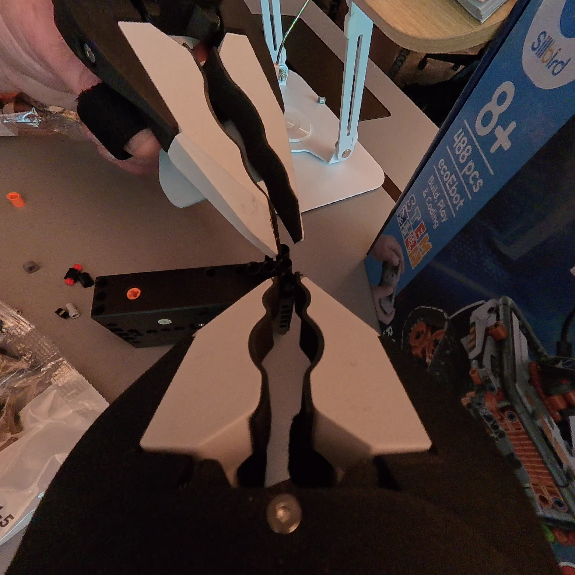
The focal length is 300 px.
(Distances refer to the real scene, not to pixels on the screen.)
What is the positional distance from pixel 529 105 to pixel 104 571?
0.627 feet

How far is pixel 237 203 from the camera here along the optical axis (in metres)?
0.137

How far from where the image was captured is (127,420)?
0.066 meters

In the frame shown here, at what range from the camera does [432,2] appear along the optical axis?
157mm

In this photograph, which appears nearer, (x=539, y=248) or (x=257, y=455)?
(x=539, y=248)

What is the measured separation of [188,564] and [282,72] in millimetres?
438

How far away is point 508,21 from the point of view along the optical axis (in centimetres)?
14.0

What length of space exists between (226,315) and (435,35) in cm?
17.0

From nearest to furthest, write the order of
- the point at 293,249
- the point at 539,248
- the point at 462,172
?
the point at 539,248 → the point at 462,172 → the point at 293,249

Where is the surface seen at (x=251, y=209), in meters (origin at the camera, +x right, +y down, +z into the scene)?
(-0.017, -0.035, 0.140)

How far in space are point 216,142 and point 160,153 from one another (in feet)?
0.135

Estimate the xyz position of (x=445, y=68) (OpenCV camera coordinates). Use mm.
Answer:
(1210, -1665, 2403)

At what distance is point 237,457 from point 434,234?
16.9 cm

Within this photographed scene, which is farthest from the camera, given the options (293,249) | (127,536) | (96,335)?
(293,249)

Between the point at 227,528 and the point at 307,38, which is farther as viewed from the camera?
the point at 307,38

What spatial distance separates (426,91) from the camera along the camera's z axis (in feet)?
6.046

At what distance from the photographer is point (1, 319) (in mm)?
178

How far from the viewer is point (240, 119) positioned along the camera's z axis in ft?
0.508

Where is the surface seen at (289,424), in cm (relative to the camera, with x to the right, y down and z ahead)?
(0.1, 9.3, 19.5)

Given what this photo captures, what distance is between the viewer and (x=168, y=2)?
131mm

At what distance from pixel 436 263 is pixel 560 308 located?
75mm

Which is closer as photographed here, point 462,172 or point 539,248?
point 539,248

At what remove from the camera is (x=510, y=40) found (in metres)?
0.139
